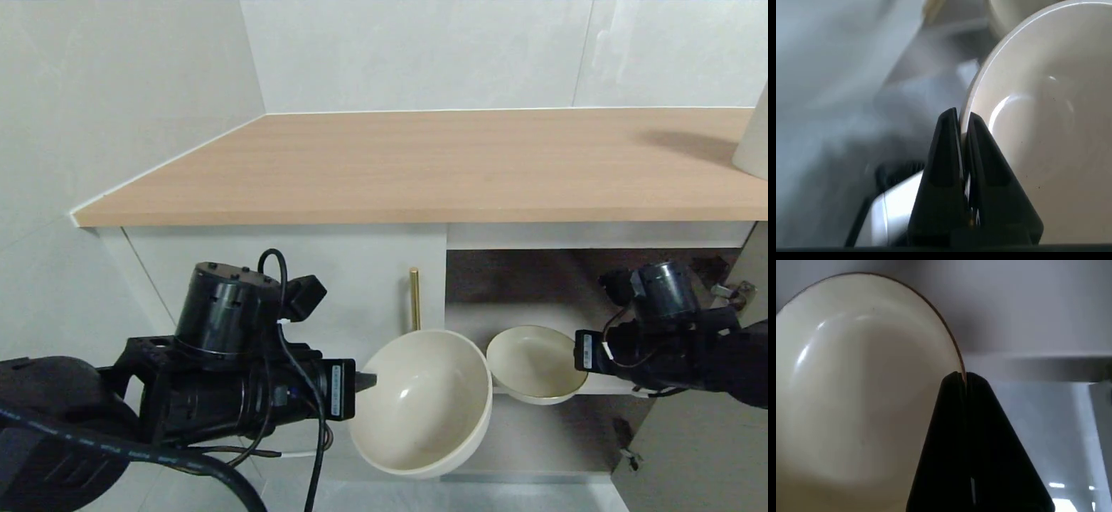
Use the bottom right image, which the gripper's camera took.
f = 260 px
<question>distance camera the small bowl at pixel [846, 397]</question>
<answer>19.3 centimetres.</answer>
<question>distance camera point [1058, 501]</question>
<answer>58.7 centimetres.</answer>
<question>distance camera point [811, 432]</question>
<answer>19.0 centimetres.</answer>
<question>distance camera point [891, 303]</question>
<answer>17.0 centimetres.</answer>
<question>distance camera point [1085, 377]</question>
<answer>52.5 centimetres.</answer>
<question>distance camera point [839, 405]</question>
<answer>19.3 centimetres.</answer>
<question>Quick one: depth of point [839, 463]?</question>
<answer>18.5 centimetres.</answer>
